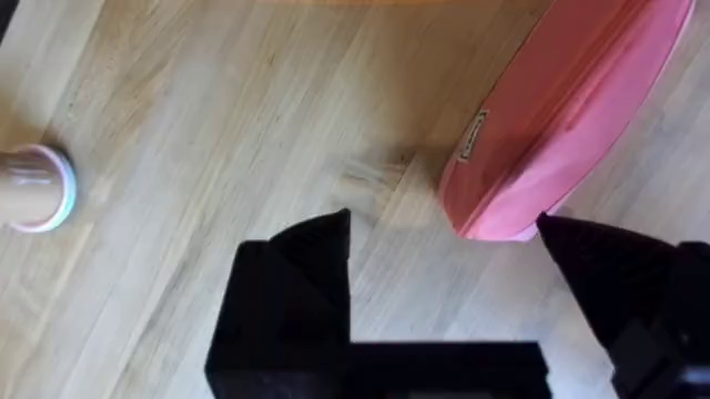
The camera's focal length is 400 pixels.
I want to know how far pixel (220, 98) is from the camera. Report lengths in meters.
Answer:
About 0.356 meters
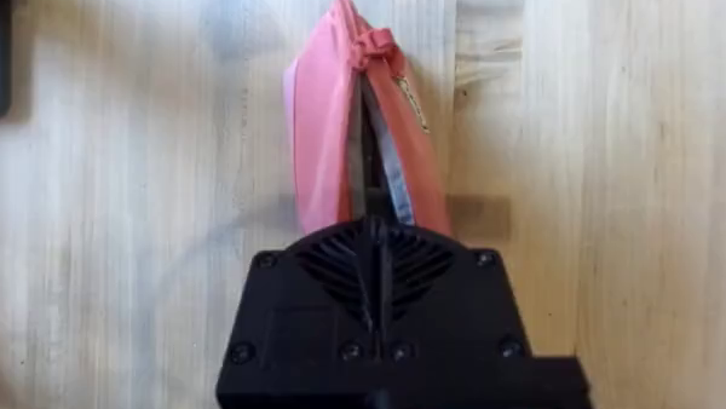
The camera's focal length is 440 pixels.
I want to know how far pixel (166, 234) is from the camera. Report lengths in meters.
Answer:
About 0.295 meters
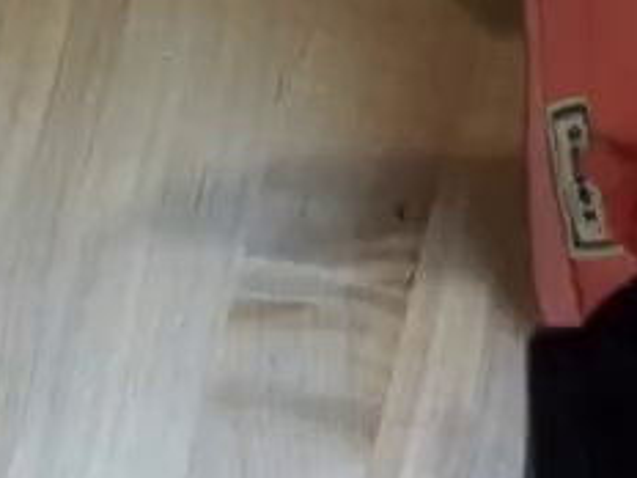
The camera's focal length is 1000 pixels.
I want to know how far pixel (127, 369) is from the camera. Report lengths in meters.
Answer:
About 0.280 meters
